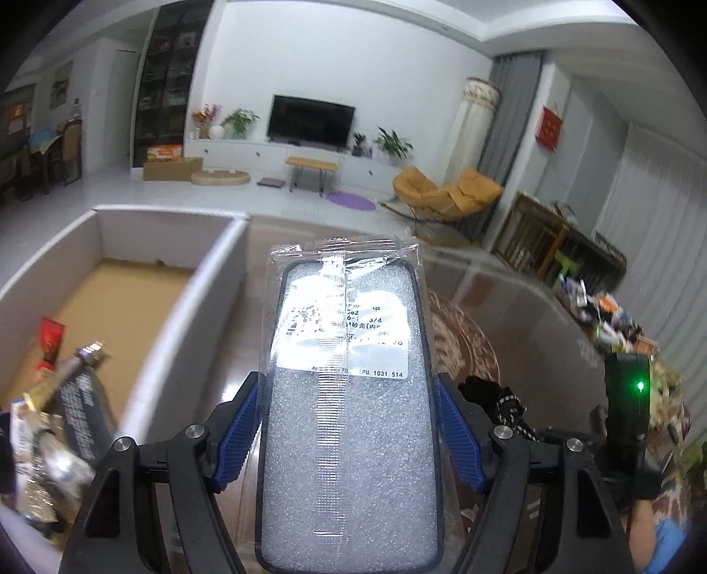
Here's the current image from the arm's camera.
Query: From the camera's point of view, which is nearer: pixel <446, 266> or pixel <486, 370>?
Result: Out of pixel <446, 266> and pixel <486, 370>, closest to the camera is pixel <486, 370>.
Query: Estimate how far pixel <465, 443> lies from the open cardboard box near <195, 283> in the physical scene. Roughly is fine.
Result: The distance of the open cardboard box near <195, 283> from pixel <465, 443> is about 250 mm.
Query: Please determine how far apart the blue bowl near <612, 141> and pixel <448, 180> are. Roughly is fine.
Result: I can't see the blue bowl here.
